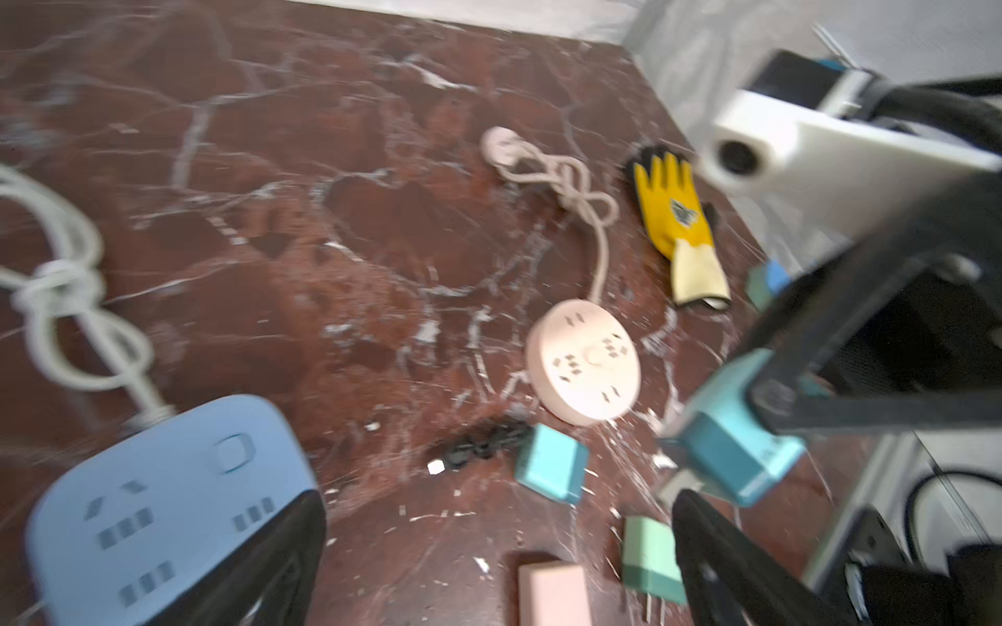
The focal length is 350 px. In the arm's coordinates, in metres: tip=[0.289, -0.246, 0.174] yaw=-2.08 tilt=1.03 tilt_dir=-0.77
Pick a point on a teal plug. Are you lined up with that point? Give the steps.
Teal plug: at (551, 464)
Spot straight below the gripper: (397, 515)
Error right in the picture ≈ 0.101 m
Error up in the picture ≈ 0.030 m
Picture right, in the arm's axes = (cos(yaw), sin(yaw)) = (cos(-2.08), sin(-2.08)) = (-0.487, -0.873)
Picture up, in the arm's axes = (-sin(yaw), cos(yaw)) = (0.873, -0.487)
Move = error right * picture right + error up * picture up = 0.101 * (-0.487, -0.873) + 0.030 * (0.873, -0.487) = (-0.023, -0.103) m
Goal = tip + move = (0.289, -0.246) + (-0.023, -0.103) = (0.266, -0.349) m
Distance to move = sqrt((-0.023)^2 + (-0.103)^2) = 0.106 m
Lined up (within 0.02 m)? 0.106 >= 0.02, so no
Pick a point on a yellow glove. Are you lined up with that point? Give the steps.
Yellow glove: at (676, 223)
Spot straight below the gripper: (397, 515)
Error right in the picture ≈ 0.295 m
Error up in the picture ≈ 0.299 m
Picture right, in the arm's axes = (cos(yaw), sin(yaw)) = (cos(-2.08), sin(-2.08)) = (-0.487, -0.873)
Picture up, in the arm's axes = (-sin(yaw), cos(yaw)) = (0.873, -0.487)
Move = error right * picture right + error up * picture up = 0.295 * (-0.487, -0.873) + 0.299 * (0.873, -0.487) = (0.117, -0.403) m
Goal = tip + move = (0.289, -0.246) + (0.117, -0.403) = (0.406, -0.649) m
Distance to move = sqrt(0.117^2 + (-0.403)^2) = 0.420 m
Lined up (within 0.02 m)? 0.420 >= 0.02, so no
